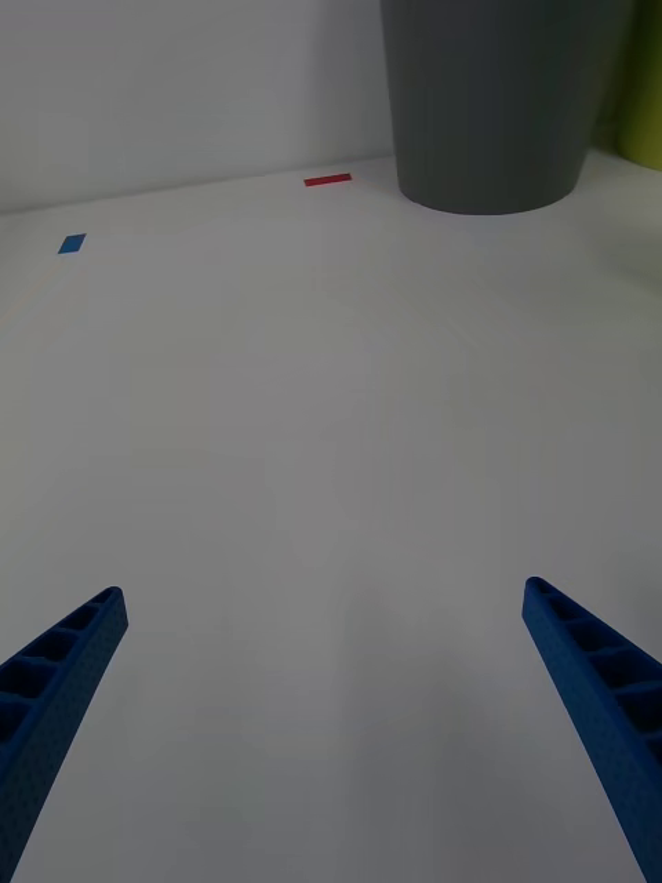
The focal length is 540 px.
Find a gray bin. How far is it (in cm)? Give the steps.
Pixel: (472, 105)
Edge pixels: (392, 106), (599, 106)
Size in the image = 599 − 392 = 207 px
Actual size ≈ 15.6 cm
Depth = focal length × actual size ÷ size in the image = 540 × 15.6 ÷ 207 = 40.7 cm
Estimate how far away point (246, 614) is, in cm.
21.0
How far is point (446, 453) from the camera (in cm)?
25.9
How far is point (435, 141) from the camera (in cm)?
41.7
